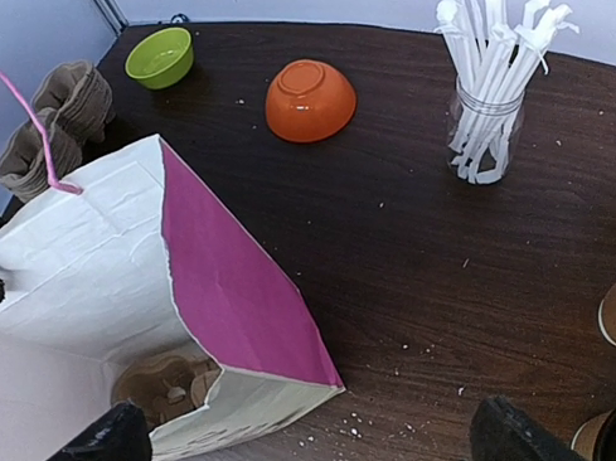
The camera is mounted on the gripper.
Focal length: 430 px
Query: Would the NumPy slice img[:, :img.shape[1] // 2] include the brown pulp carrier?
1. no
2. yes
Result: 2.
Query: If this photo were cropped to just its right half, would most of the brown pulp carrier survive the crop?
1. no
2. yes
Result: 1.
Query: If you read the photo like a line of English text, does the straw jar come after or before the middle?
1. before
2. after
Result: 2.
